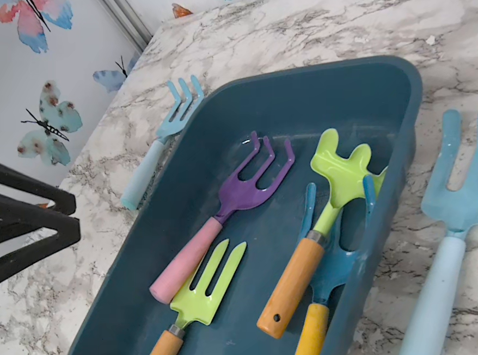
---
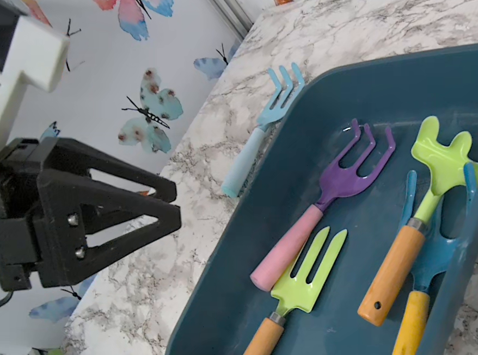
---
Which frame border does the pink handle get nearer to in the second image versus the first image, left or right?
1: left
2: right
2
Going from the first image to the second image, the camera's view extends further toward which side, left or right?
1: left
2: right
1
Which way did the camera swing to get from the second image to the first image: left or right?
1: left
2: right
2
